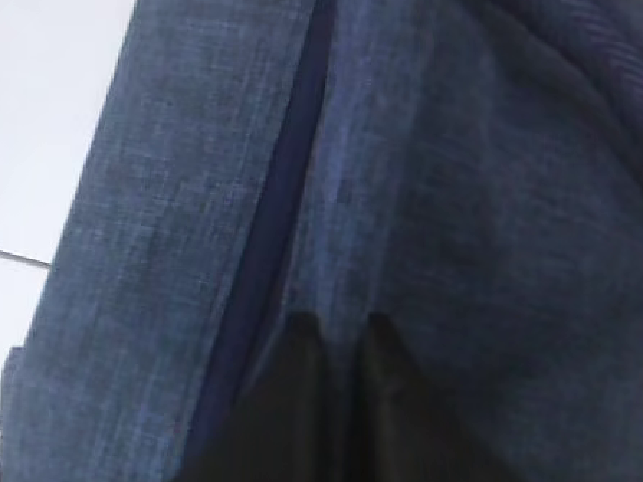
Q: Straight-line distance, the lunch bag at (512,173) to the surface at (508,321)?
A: Approximately 1.0 inches.
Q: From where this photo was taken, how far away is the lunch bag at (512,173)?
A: 5.0 inches or so.
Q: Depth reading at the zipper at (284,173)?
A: 4.4 inches, roughly.
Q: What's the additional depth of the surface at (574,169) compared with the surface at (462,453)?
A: Depth difference is 2.2 inches.
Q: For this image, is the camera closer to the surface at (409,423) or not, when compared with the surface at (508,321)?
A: yes
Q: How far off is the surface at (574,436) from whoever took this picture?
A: The camera is 5.1 inches from the surface at (574,436).
